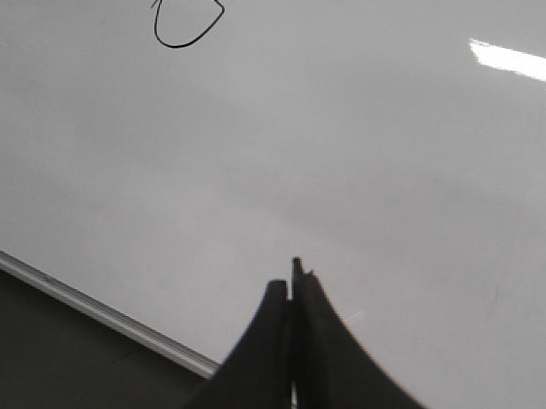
How far is the point at x=2, y=152 from me, looking through this camera? Roughly 0.460 metres.
how far away is the point at x=322, y=349 from the camera in this shot Looks like 0.082 metres.
depth from camera for the point at x=297, y=387 Depth: 0.094 metres.
What is the distance between the camera and the point at x=532, y=64? Looks like 0.287 metres.
What's the camera depth reading for the point at x=415, y=153? About 0.318 metres.
